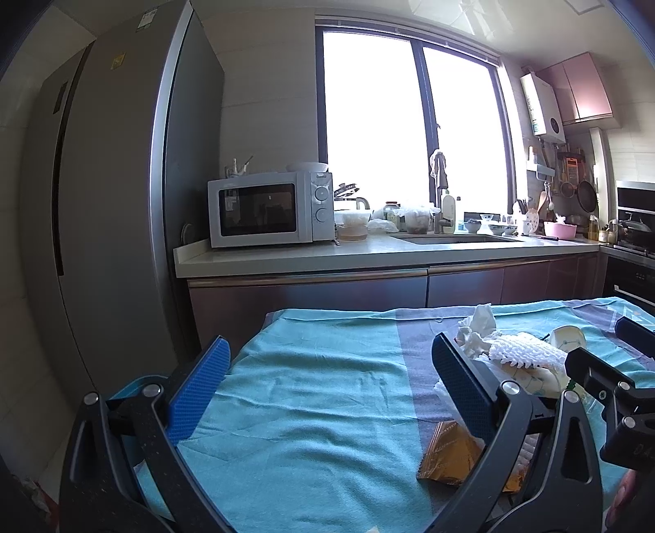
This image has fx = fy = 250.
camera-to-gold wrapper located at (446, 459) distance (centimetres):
14.4
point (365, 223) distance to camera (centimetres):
98.4
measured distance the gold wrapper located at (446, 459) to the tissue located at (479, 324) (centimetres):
21.2
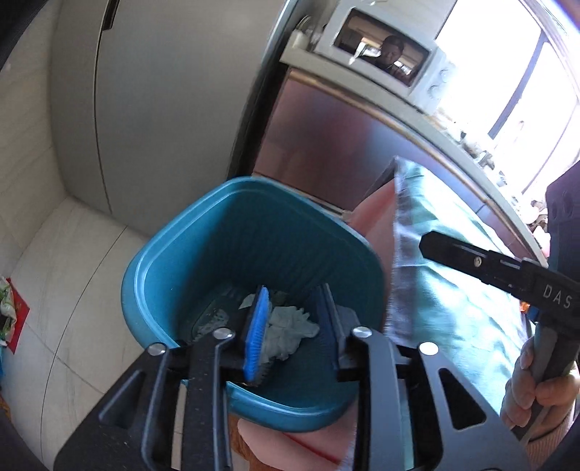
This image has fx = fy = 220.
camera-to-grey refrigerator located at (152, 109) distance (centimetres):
40.3
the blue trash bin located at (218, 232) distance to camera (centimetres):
22.9
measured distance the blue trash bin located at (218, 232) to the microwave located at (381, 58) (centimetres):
67.0
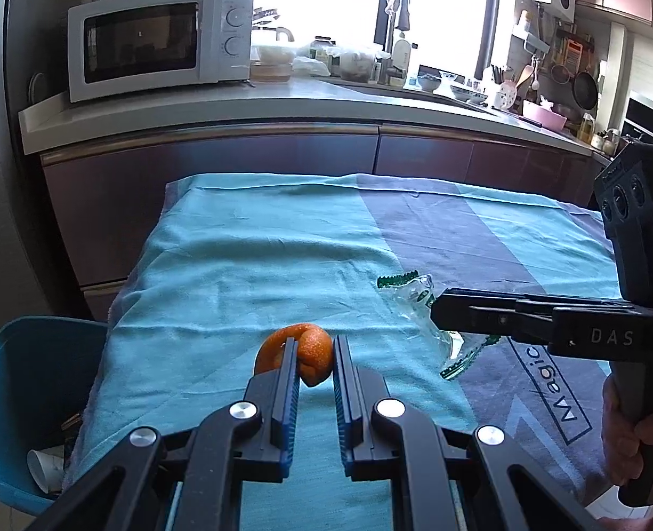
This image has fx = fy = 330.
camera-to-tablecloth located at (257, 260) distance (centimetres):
28.5
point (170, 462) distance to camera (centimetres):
6.2
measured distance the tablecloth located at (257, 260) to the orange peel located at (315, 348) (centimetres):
18.4
